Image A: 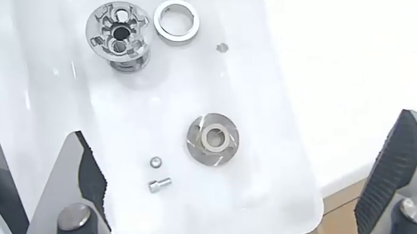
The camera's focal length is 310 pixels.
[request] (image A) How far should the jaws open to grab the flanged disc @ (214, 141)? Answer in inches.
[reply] 2.1
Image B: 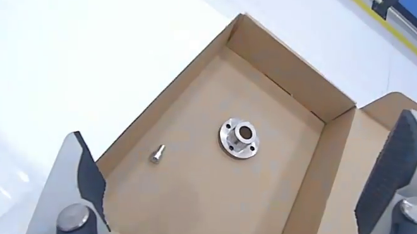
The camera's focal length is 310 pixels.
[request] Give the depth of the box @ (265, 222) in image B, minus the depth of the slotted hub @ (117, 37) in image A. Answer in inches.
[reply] 2.7
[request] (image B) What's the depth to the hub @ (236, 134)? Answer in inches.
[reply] 14.3
